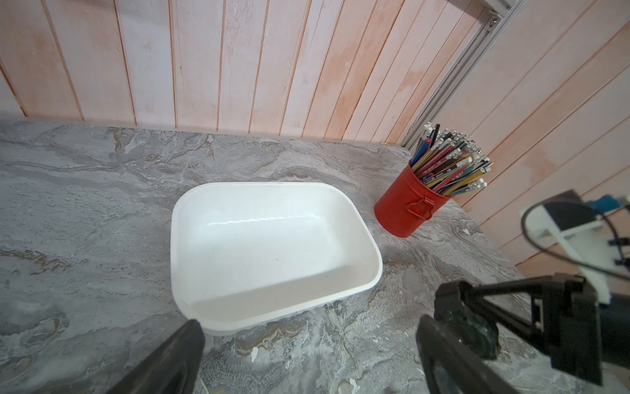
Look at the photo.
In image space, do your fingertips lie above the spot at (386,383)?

yes

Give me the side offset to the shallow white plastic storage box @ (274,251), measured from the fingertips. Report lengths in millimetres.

49 millimetres left

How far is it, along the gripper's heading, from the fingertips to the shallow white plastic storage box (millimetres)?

185 millimetres

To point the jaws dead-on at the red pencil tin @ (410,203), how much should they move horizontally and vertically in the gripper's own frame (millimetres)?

172 millimetres right / 85 millimetres down

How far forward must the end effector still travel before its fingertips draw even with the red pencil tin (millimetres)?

273 millimetres

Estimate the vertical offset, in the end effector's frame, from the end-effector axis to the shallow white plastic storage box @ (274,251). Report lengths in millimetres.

110 millimetres down

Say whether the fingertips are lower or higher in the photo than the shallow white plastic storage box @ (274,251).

lower

